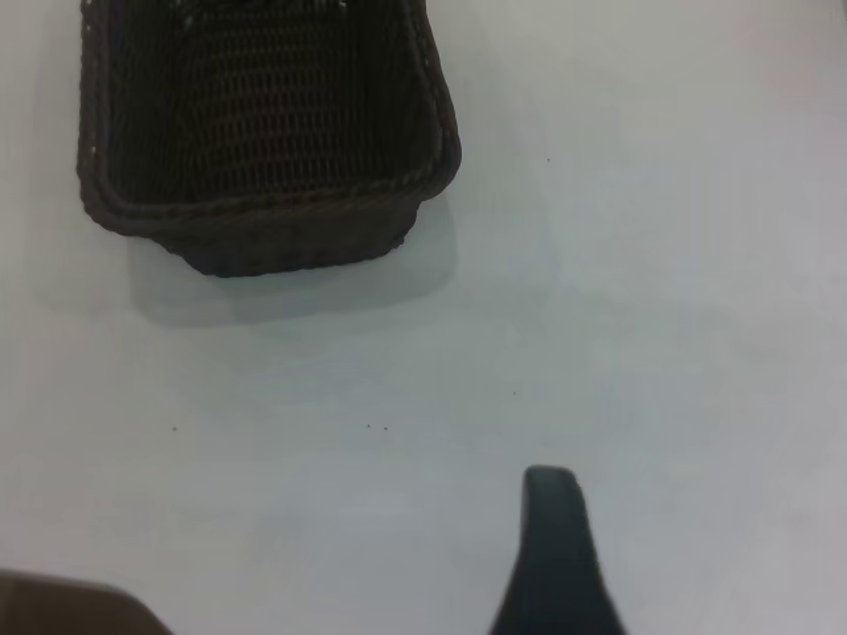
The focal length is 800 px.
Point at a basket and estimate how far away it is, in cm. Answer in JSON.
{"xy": [262, 135], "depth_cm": 54.2}
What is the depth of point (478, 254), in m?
0.529
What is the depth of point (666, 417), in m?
0.478
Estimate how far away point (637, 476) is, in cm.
45.8
